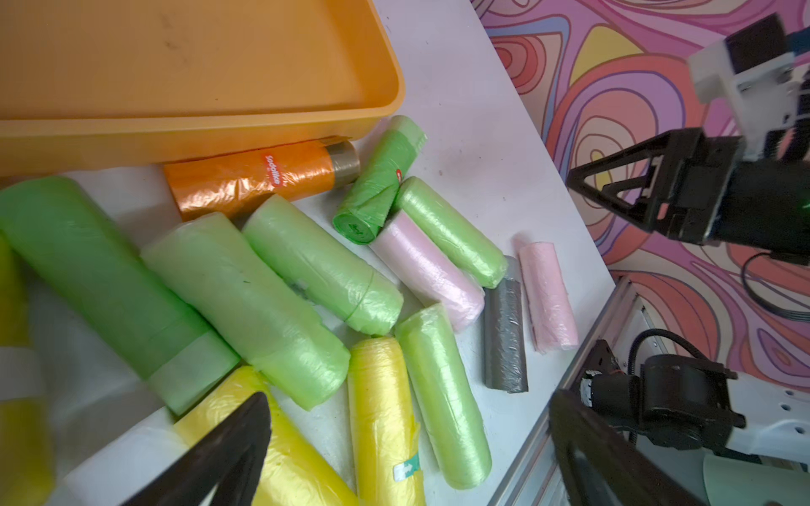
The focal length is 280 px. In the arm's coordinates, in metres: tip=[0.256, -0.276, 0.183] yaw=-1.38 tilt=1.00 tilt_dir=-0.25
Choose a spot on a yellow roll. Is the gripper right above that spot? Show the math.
Yellow roll: pixel (381, 408)
Spot straight below the gripper: (305, 392)
Gap right in the image ≈ 0.057 m
Gap up in the image ≈ -0.012 m
Image right, in the arm's axes = (cos(yaw), sin(yaw)) = (cos(-1.38), sin(-1.38)) = (0.190, -0.982)
Image up, in the arm's axes = (-sin(yaw), cos(yaw)) = (0.982, 0.190)
Move = gap right × image right + gap up × image up = 0.057 × (0.190, -0.982) + (-0.012) × (0.982, 0.190) = (-0.001, -0.058) m
New position = tip + move = (0.256, -0.276) + (-0.001, -0.058) = (0.255, -0.334) m
Length of the move = √((-0.001)² + (-0.058)²) = 0.058 m
Lined up (within 0.02 m)? 0.058 ≥ 0.02, so no
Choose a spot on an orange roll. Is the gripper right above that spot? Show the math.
Orange roll: pixel (229, 183)
Spot straight below the gripper: (305, 392)
Gap right in the image ≈ -0.071 m
Gap up in the image ≈ 0.131 m
Image right, in the arm's axes = (cos(yaw), sin(yaw)) = (cos(-1.38), sin(-1.38)) = (0.190, -0.982)
Image up, in the arm's axes = (-sin(yaw), cos(yaw)) = (0.982, 0.190)
Move = gap right × image right + gap up × image up = -0.071 × (0.190, -0.982) + 0.131 × (0.982, 0.190) = (0.115, 0.095) m
New position = tip + move = (0.256, -0.276) + (0.115, 0.095) = (0.371, -0.181) m
Length of the move = √(0.115² + 0.095²) = 0.149 m
Lined up (within 0.02 m)? 0.149 ≥ 0.02, so no
